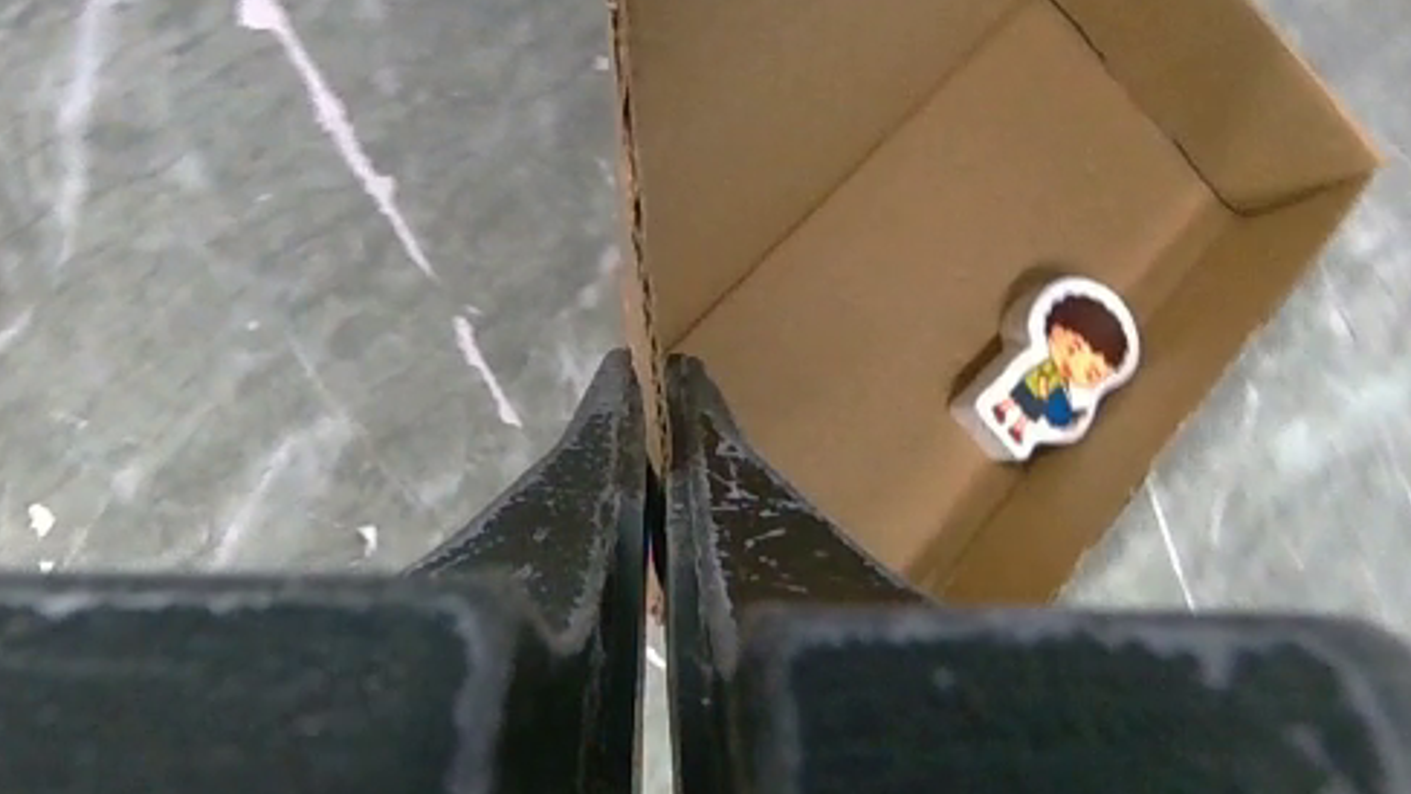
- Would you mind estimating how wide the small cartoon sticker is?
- About 26 millimeters.
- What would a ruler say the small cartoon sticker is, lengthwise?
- About 51 millimeters.
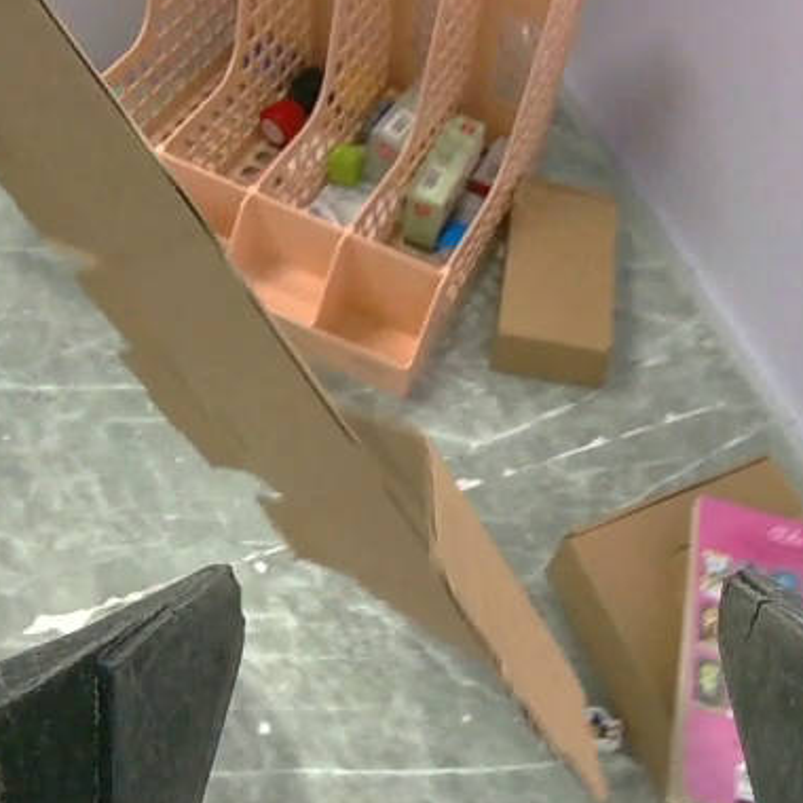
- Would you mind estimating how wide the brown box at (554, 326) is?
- About 91 millimeters.
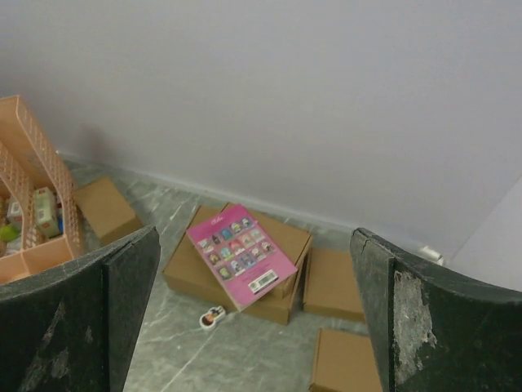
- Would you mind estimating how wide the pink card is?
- About 127 millimeters.
